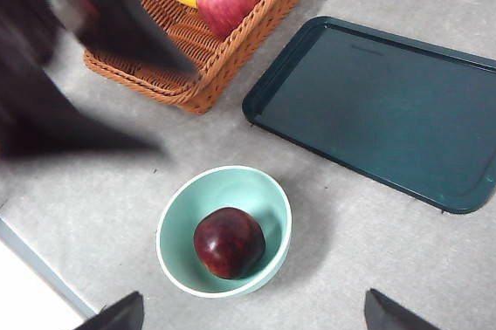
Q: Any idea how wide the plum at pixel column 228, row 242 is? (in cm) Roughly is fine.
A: 6 cm
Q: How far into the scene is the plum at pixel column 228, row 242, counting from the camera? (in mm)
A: 321 mm
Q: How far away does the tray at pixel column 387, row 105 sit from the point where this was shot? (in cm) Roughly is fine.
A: 40 cm
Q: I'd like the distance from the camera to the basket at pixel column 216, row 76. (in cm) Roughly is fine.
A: 43 cm
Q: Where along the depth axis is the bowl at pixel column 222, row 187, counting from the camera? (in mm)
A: 378 mm
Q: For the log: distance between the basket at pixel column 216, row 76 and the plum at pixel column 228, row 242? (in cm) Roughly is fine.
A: 21 cm
